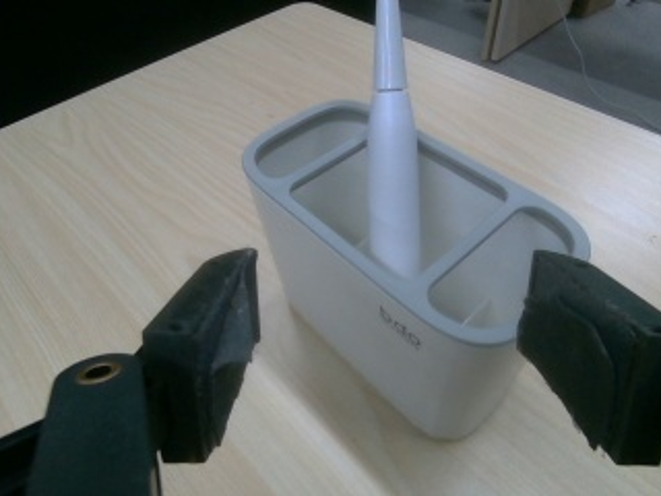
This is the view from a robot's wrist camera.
need distance the spot at <496, 230> to the spot at <219, 244>
[millimetres] Number only. -> 204
What's the distance from my viewpoint to the spot at <219, 244>? [millimetres] Number only. -> 326
Estimate depth: the spot at <261, 395>. [millimetres] Number only. -> 252
What's nearer the camera in this picture, the spot at <494, 240> or the spot at <523, 58>? -> spot at <494, 240>
